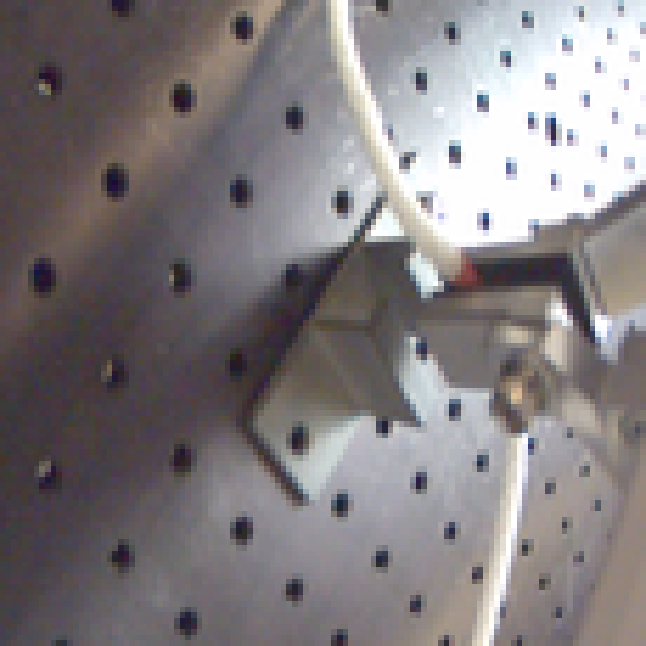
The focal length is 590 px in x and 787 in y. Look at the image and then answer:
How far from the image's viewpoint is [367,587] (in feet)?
0.621

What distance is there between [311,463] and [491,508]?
0.316 feet

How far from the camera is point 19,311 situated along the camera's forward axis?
0.123 metres

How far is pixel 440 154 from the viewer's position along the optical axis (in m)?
0.204

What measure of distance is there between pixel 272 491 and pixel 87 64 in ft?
0.328

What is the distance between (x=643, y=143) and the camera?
12.52 inches

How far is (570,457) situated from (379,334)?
0.166 meters

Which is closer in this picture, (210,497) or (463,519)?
(210,497)

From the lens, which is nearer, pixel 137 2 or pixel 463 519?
pixel 137 2

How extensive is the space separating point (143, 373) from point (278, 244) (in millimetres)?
47

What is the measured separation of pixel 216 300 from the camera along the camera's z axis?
15.4cm

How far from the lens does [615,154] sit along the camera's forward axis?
29.2 centimetres

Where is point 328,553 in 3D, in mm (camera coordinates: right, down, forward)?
(2, 54, 179)

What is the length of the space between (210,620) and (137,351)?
6.1cm

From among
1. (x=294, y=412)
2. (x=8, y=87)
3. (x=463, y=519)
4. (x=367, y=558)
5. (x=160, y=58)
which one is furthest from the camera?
(x=463, y=519)

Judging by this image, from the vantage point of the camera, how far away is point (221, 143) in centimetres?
15.3

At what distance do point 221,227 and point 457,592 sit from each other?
0.466ft

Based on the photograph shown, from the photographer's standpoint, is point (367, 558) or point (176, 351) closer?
point (176, 351)

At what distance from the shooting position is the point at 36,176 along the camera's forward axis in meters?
0.124

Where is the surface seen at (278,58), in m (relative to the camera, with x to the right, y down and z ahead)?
(-0.013, -0.057, 0.162)

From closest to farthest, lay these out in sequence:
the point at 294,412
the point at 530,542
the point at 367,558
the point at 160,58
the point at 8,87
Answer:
the point at 8,87 < the point at 160,58 < the point at 294,412 < the point at 367,558 < the point at 530,542

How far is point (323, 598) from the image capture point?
0.585ft

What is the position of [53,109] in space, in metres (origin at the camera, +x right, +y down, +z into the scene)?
(-0.063, -0.038, 0.125)
